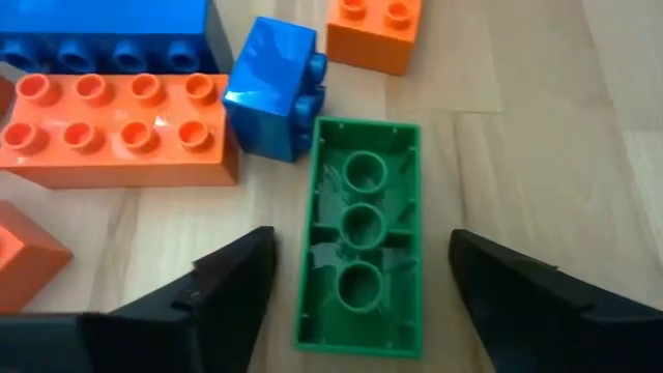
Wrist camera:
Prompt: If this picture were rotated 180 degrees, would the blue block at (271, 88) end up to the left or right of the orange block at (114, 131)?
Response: left

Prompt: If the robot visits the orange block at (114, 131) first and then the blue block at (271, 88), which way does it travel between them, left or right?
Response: right

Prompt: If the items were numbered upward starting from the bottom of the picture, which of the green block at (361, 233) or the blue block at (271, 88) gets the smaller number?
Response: the green block

